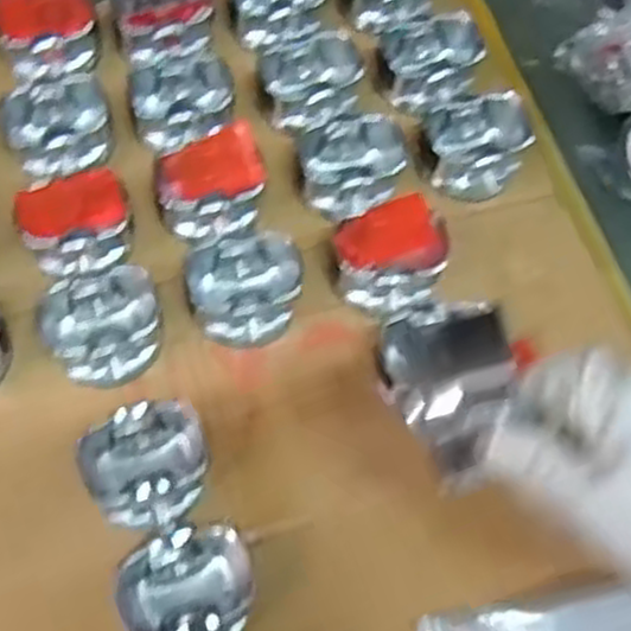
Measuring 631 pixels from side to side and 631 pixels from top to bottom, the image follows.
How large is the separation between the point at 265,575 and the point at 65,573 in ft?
0.369

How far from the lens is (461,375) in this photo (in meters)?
0.376

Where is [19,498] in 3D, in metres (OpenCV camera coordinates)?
(-0.173, 0.107, 0.523)

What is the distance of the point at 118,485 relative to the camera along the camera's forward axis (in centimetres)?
50.7

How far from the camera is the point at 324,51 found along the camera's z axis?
63.5 cm

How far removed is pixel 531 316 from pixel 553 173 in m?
0.108

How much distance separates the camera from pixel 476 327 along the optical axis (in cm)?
38.4

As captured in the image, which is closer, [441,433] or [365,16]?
[441,433]

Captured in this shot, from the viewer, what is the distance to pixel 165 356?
55.5cm

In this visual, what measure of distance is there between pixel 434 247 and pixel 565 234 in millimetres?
108

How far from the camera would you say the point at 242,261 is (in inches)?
22.20

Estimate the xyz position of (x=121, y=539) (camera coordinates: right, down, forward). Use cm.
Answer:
(-11.2, 12.9, 52.2)

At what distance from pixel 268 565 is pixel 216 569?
0.127ft

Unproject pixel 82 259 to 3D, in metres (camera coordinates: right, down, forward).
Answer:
(-0.145, -0.035, 0.557)

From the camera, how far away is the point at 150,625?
0.480 metres

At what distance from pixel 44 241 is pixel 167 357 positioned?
4.05 inches

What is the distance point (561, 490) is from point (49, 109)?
420 mm

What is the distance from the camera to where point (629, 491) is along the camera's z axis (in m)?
0.343

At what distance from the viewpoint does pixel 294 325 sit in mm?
574
